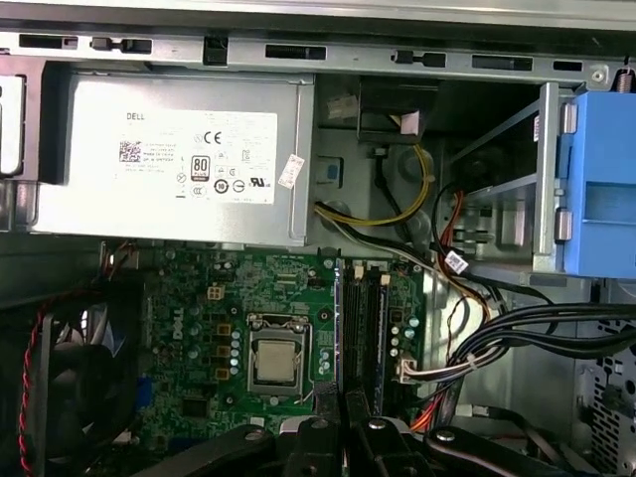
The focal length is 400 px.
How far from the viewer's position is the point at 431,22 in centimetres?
16.3

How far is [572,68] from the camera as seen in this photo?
6.82 inches

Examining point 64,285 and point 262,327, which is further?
point 262,327

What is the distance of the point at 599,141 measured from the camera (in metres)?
0.169

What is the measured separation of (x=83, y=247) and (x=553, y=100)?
0.278 metres

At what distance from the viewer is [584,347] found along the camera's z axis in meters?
0.219

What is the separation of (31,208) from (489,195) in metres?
0.254

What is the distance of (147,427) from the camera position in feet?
1.074

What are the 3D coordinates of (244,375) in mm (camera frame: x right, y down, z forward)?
(-59, 109, 325)

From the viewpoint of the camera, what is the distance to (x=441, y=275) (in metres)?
0.326

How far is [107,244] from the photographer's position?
0.286 meters

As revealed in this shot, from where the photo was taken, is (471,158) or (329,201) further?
(329,201)

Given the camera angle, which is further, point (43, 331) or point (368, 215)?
point (368, 215)

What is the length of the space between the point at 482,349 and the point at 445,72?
179mm

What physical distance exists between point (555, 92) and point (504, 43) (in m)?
0.032

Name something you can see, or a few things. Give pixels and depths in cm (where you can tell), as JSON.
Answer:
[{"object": "power box", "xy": [180, 160], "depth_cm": 18.5}, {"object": "fan", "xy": [70, 389], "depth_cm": 21.1}, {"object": "memory stick", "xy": [338, 329]}]

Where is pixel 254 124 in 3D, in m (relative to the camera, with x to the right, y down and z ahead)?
(-0.028, -0.055, 0.184)

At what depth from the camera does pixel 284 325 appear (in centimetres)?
32.2
